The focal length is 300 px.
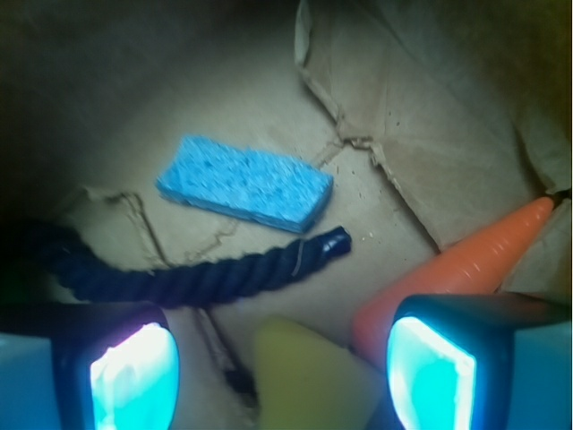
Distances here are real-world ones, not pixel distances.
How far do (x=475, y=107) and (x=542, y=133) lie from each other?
31mm

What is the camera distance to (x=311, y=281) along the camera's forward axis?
0.440 feet

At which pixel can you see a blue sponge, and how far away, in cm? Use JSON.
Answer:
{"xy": [243, 182], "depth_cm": 12.1}

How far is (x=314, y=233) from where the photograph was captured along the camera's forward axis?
13.6 cm

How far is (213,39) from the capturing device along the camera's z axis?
14.2 cm

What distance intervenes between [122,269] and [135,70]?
0.309 ft

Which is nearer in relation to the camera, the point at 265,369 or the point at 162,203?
the point at 265,369

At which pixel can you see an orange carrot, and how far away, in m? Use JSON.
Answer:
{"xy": [466, 263], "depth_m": 0.111}

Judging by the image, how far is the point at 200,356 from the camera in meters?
0.13

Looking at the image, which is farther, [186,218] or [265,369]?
[186,218]

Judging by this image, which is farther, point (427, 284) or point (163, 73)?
point (163, 73)

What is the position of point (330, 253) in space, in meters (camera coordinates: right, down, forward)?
(0.025, 0.015, 0.125)

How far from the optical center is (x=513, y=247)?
10.9 cm

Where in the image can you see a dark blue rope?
(198, 273)

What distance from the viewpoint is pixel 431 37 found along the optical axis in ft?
0.43

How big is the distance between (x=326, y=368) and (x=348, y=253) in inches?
2.23

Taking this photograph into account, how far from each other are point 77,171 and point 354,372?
0.15 meters

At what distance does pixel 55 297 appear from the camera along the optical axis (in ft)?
0.45

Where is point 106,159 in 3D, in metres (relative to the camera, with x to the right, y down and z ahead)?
(-0.082, -0.030, 0.142)

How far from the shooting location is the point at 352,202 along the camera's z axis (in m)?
0.14
